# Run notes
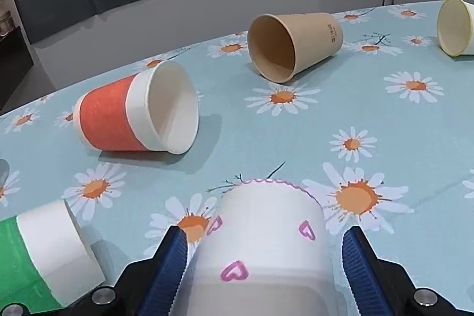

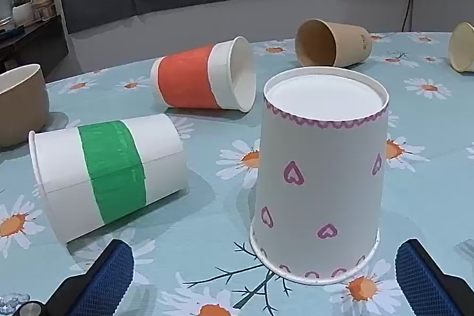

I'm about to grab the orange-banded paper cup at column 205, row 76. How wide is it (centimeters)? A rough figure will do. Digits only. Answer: 6
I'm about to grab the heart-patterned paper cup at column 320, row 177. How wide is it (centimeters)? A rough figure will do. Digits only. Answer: 6
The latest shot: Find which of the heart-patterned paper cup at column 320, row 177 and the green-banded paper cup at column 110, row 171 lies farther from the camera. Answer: green-banded paper cup
